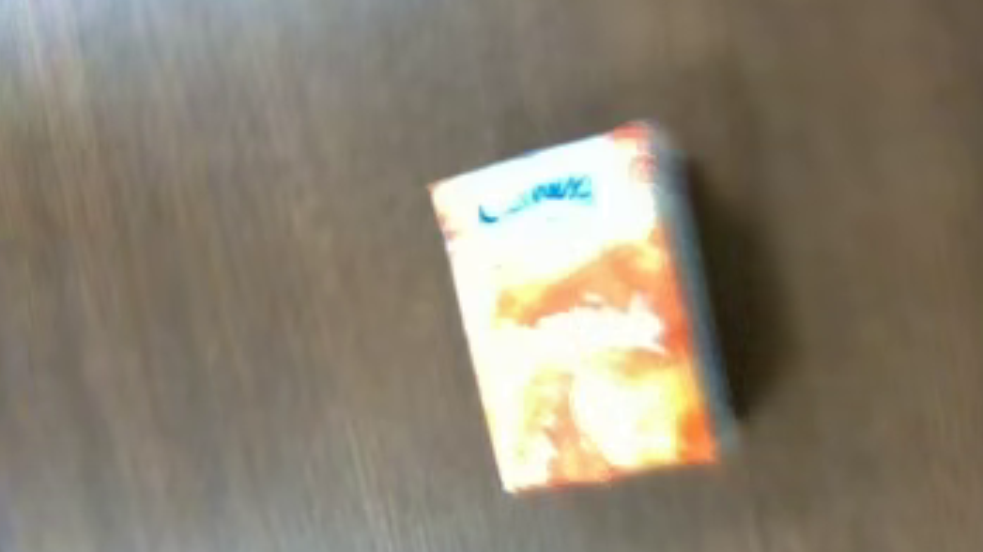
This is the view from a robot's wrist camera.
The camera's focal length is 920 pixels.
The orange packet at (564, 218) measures 5.3 centimeters across.
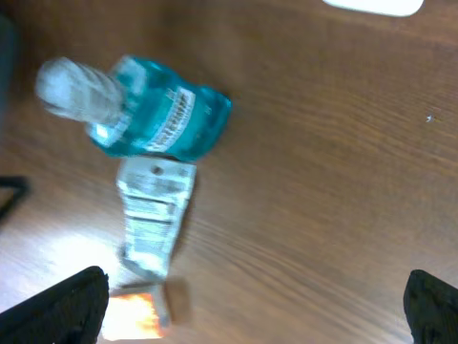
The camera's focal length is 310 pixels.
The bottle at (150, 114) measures 7.0 centimeters across.
